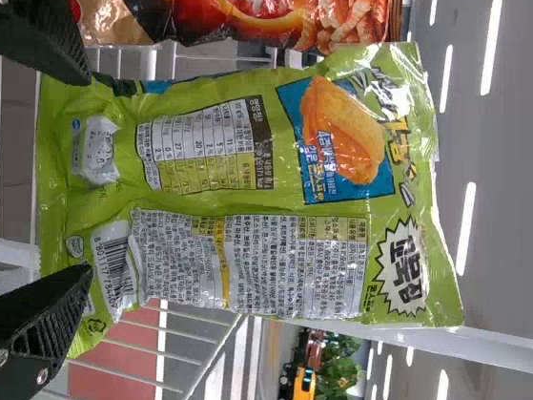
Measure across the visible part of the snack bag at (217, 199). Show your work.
Actual size ≈ 22.1 cm
Edge pixels: (40, 213), (433, 183)
Apparent size = √((433 − 40)² + (213 − 183)²) = 394 px
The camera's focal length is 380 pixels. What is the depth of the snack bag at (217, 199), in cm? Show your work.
Depth = focal length × actual size ÷ apparent size = 380 × 22.1 ÷ 394 = 21.3 cm
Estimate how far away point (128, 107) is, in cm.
20.1
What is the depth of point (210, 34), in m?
0.218
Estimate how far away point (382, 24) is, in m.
0.216
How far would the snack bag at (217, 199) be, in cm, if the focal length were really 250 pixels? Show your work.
Depth = focal length × actual size ÷ apparent size = 250 × 22.1 ÷ 394 = 14.0 cm
